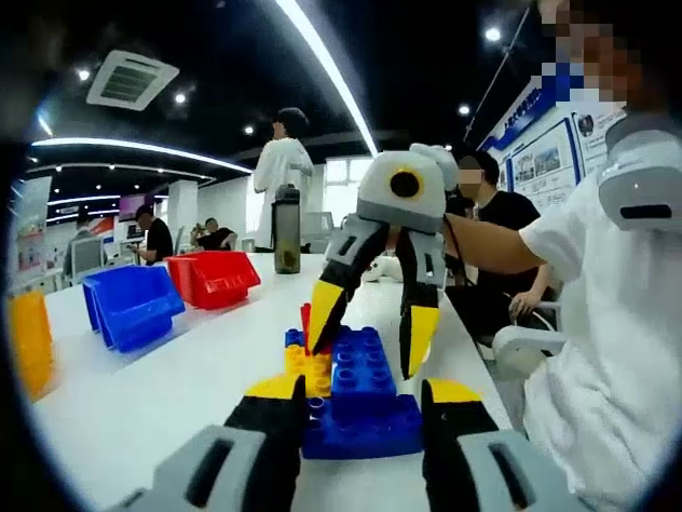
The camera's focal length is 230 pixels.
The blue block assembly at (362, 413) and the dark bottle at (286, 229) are 538 millimetres apart.
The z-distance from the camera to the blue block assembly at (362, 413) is 96 millimetres.
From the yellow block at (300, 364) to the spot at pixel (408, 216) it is 145 millimetres.
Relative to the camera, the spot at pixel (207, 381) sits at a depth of 142 millimetres.
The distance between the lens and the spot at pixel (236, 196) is 5470 millimetres.
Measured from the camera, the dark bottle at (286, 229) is 589 millimetres away.
